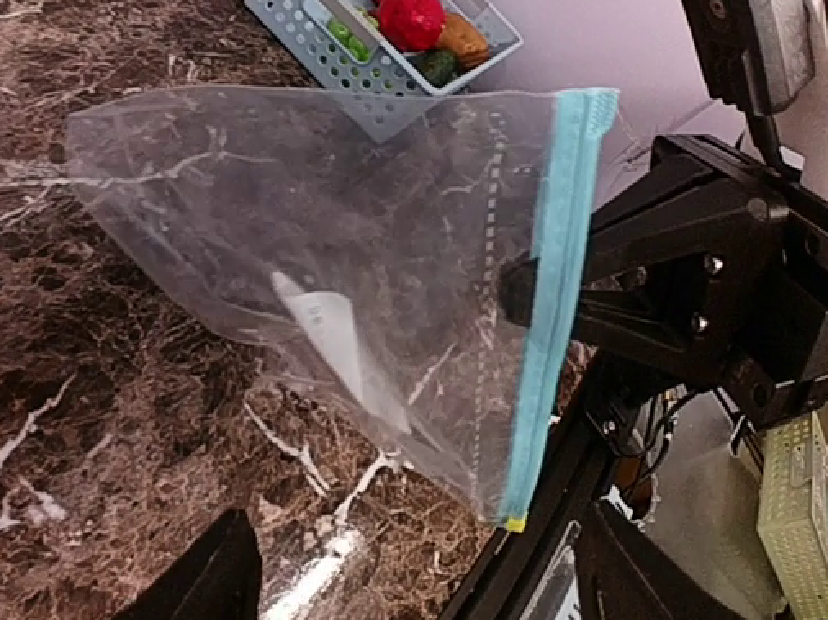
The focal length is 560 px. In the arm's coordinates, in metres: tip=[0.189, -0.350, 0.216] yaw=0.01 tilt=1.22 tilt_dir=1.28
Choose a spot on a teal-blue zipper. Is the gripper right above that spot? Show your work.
Teal-blue zipper: at (586, 112)
Going straight down, the gripper lands at: (152, 568)
Gap right in the picture ≈ 0.019 m
Gap up in the picture ≈ 0.090 m
Picture right, in the arm's axes = (cos(yaw), sin(yaw)) = (cos(0.01), sin(0.01)) = (1.000, 0.010)
Picture up, in the arm's axes = (-sin(yaw), cos(yaw)) = (-0.010, 1.000)
Move = gap right × picture right + gap up × picture up = 0.019 × (1.000, 0.010) + 0.090 × (-0.010, 1.000) = (0.018, 0.090) m
Target = tip + move = (0.189, -0.350) + (0.018, 0.090) = (0.207, -0.260) m
Length of the move = √(0.018² + 0.090²) = 0.092 m
Lined up (within 0.02 m)? 0.092 ≥ 0.02, so no
